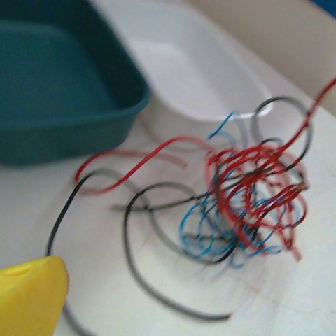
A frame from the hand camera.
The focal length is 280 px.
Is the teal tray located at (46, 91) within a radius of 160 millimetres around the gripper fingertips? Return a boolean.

False

